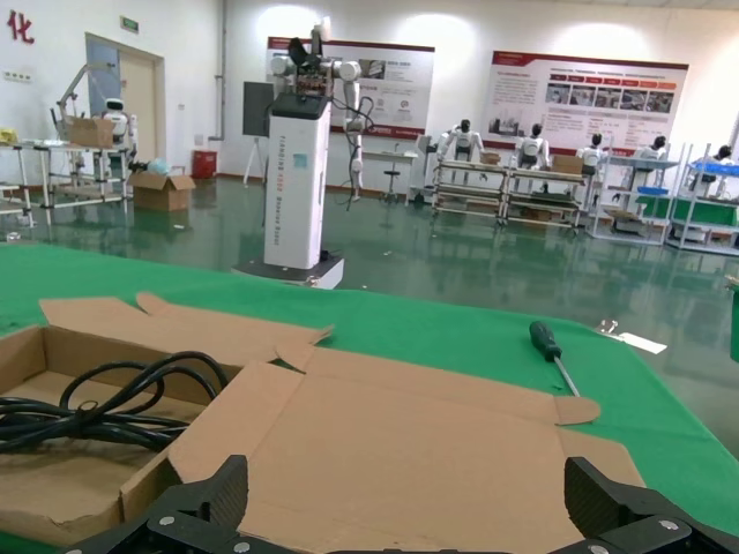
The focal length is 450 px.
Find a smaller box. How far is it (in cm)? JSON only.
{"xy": [562, 164], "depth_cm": 594.1}
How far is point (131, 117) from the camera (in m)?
5.22
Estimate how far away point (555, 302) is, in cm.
341.4
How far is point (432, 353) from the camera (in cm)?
61.7
